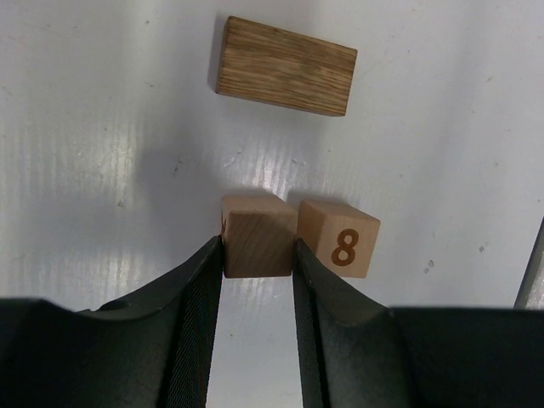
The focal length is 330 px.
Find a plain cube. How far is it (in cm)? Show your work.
Pixel: (259, 232)
Edges: (222, 236), (296, 236)
Span in the image = 296 − 222 = 74 px
True span ≈ 3.1 cm
Depth = focal length × true span / span in the image = 330 × 3.1 / 74 = 13.8 cm
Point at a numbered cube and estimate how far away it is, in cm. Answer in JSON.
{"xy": [340, 240], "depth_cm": 15.1}
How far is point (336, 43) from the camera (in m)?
0.145
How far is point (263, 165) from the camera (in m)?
0.163
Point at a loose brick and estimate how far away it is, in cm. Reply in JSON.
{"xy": [286, 65], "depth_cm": 14.1}
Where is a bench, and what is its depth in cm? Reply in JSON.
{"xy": [103, 127], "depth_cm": 14.1}
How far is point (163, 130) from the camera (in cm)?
14.8
